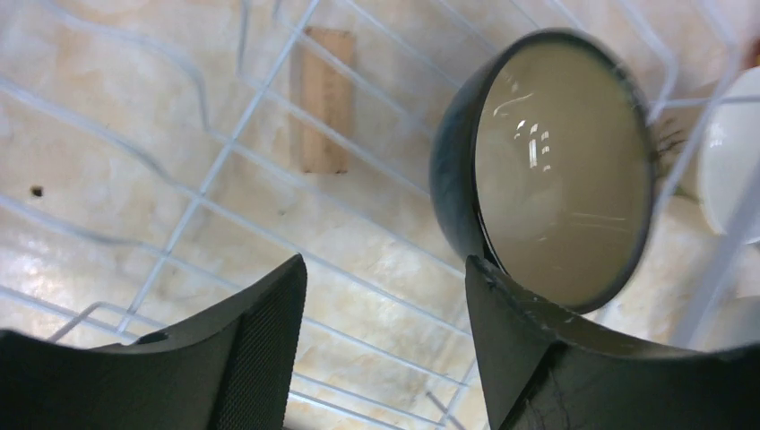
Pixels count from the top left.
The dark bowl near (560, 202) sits 98 mm from the gripper's fingertips.
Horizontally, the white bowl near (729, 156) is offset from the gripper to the right.
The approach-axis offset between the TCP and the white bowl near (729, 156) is 147 mm.
